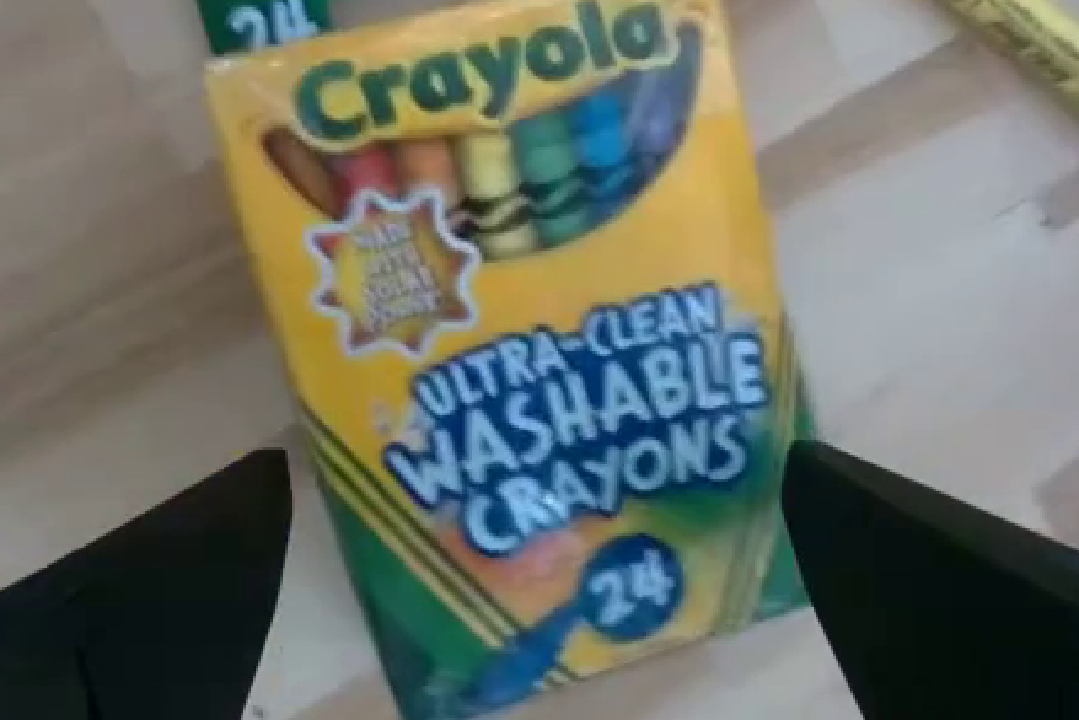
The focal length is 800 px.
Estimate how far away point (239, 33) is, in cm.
13.2
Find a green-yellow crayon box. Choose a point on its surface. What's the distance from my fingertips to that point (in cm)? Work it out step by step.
Where the fingertips would meet: pixel (519, 481), depth ~ 10.9 cm
Green-yellow crayon box: pixel (500, 320), depth ~ 10.1 cm
Ahead = object depth - fingertip depth = 10.1 - 10.9 = -0.8 cm
Right of the fingertips ~ -0.3 cm
Down from the fingertips ~ -2.2 cm
Distance = sqrt(ahead**2 + right**2 + down**2) = sqrt((-0.8)**2 + (-0.3)**2 + (-2.2)**2) = 2.4 cm
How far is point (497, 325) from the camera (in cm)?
10.1
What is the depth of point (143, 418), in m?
0.138
